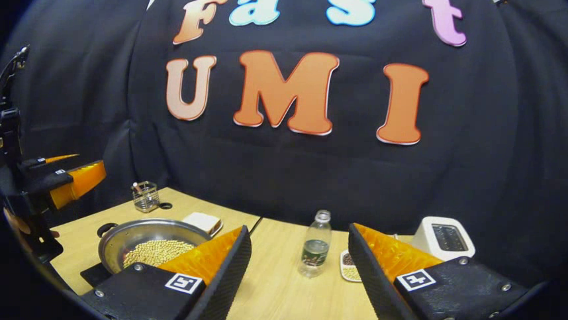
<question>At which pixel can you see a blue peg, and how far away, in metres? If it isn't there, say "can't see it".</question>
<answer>can't see it</answer>
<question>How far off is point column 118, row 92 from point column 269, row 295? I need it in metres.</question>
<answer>1.029 metres</answer>
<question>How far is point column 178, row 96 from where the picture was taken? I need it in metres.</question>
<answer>0.731 metres</answer>
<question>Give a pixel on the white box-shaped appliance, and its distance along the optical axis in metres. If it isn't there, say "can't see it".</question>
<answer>column 445, row 237, 0.380 metres</answer>
